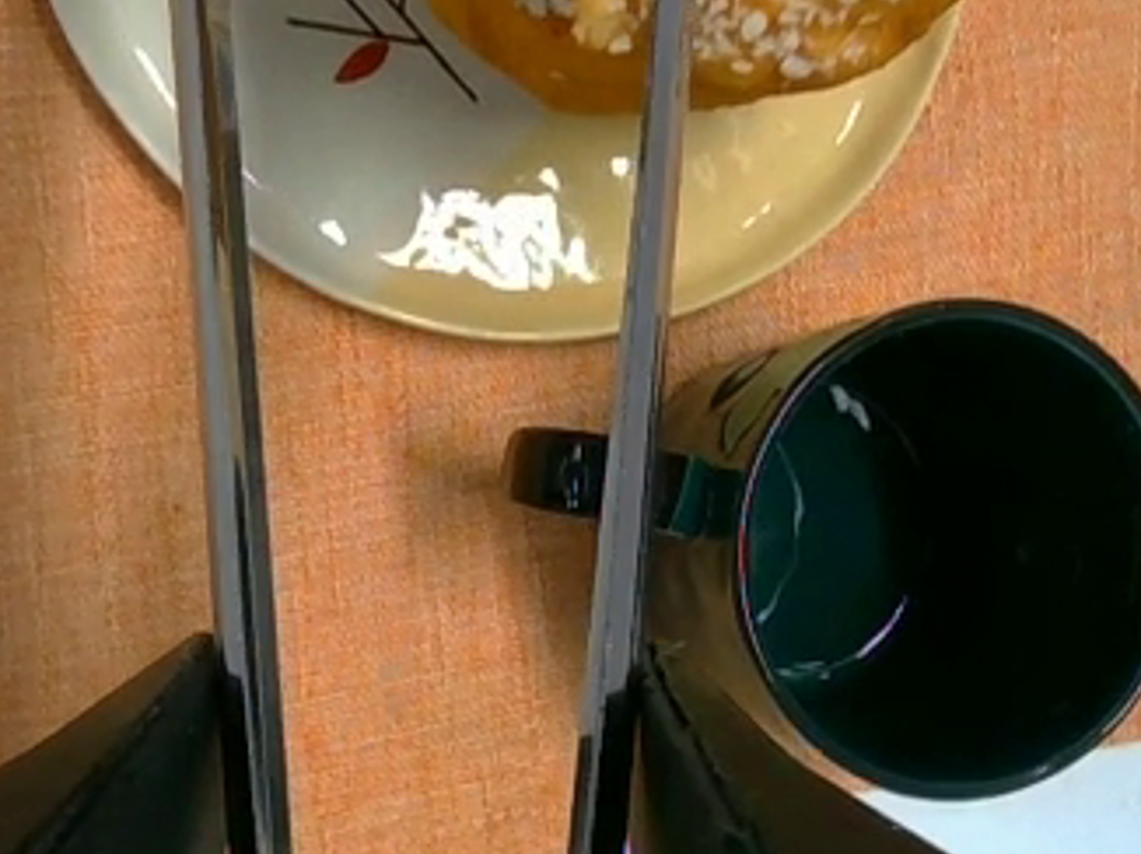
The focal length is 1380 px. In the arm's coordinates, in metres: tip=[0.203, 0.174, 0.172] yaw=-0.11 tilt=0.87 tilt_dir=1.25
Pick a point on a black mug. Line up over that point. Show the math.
Black mug: at (918, 512)
Spot straight below the gripper: (289, 563)
Gap right in the picture: about 0.145 m
Gap up in the picture: about 0.012 m
Picture right, in the arm's axes = (cos(yaw), sin(yaw)) = (cos(-0.11), sin(-0.11)) = (0.994, -0.110)
Picture up, in the arm's axes = (-sin(yaw), cos(yaw)) = (0.110, 0.994)
Move = gap right * picture right + gap up * picture up = 0.145 * (0.994, -0.110) + 0.012 * (0.110, 0.994) = (0.145, -0.004) m
Target = tip + move = (0.203, 0.174) + (0.145, -0.004) = (0.348, 0.170) m
Distance to move = sqrt(0.145^2 + (-0.004)^2) = 0.145 m
Lined up already (within 0.02 m)? 0.145 >= 0.02, so no
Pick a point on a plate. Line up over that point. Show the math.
Plate: at (428, 197)
Spot straight below the gripper: (289, 563)
Gap right in the picture: about 0.028 m
Gap up in the picture: about 0.078 m
Picture right, in the arm's axes = (cos(yaw), sin(yaw)) = (cos(-0.11), sin(-0.11)) = (0.994, -0.110)
Picture up, in the arm's axes = (-sin(yaw), cos(yaw)) = (0.110, 0.994)
Move = gap right * picture right + gap up * picture up = 0.028 * (0.994, -0.110) + 0.078 * (0.110, 0.994) = (0.036, 0.074) m
Target = tip + move = (0.203, 0.174) + (0.036, 0.074) = (0.239, 0.248) m
Distance to move = sqrt(0.036^2 + 0.074^2) = 0.082 m
Lined up already (within 0.02 m)? 0.082 >= 0.02, so no
